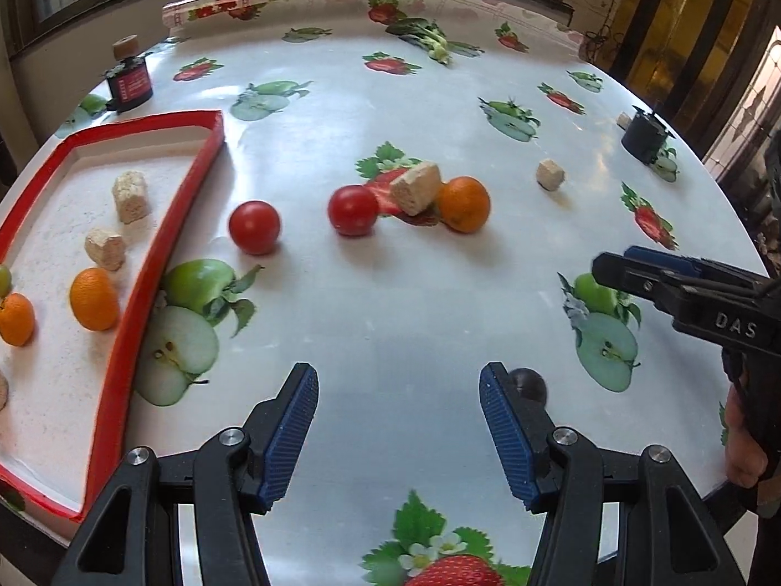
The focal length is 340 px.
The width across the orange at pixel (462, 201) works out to 4 cm.
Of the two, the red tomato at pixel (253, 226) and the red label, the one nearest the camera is the red tomato.
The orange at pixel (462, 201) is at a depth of 21 cm.
